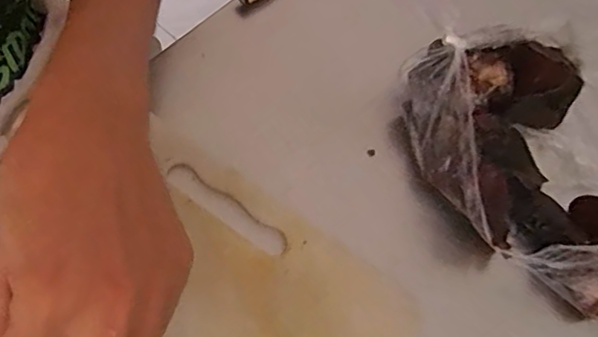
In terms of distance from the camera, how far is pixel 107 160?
0.722ft

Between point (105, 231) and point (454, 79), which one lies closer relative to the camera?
point (105, 231)

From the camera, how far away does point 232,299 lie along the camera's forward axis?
0.29m

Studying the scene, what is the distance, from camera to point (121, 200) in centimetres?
21.7

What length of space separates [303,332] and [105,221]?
5.03 inches

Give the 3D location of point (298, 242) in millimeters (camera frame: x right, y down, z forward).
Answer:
(-2, 40, 310)

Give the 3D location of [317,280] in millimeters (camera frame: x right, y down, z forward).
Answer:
(8, 59, 304)

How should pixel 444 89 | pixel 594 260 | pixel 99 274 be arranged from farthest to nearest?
pixel 444 89
pixel 594 260
pixel 99 274

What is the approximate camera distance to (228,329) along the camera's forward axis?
0.28 metres

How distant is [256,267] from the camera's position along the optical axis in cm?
29.9

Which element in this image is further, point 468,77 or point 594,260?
point 468,77

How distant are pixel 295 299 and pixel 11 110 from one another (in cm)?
24.2

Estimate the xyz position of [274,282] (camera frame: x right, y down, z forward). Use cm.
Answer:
(-1.5, 5.9, 29.8)

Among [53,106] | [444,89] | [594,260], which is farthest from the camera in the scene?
[444,89]

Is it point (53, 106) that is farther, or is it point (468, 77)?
point (468, 77)

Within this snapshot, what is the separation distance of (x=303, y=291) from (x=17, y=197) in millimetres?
157

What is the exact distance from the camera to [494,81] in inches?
13.67

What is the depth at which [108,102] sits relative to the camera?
0.758ft

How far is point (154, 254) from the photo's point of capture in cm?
22.0

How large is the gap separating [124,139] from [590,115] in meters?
0.30

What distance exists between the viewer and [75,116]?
219mm

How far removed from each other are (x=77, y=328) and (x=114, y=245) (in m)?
0.03
